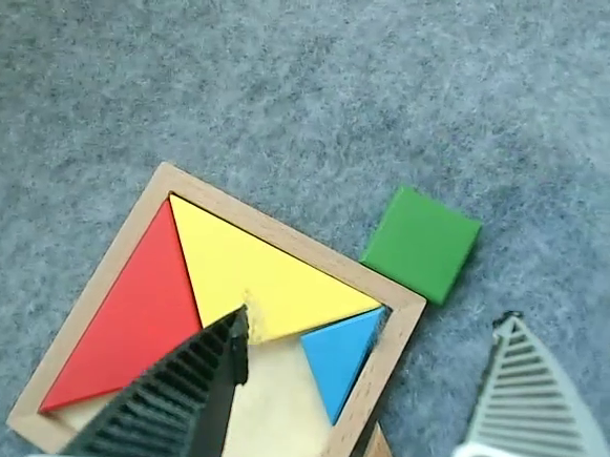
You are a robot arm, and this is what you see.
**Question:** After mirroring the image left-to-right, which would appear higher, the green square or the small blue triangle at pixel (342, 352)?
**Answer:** the green square

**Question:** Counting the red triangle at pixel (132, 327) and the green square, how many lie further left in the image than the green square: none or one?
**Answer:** one

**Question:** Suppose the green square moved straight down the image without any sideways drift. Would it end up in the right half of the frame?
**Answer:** yes

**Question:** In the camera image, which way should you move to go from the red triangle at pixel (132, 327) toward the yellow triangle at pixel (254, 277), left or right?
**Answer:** right

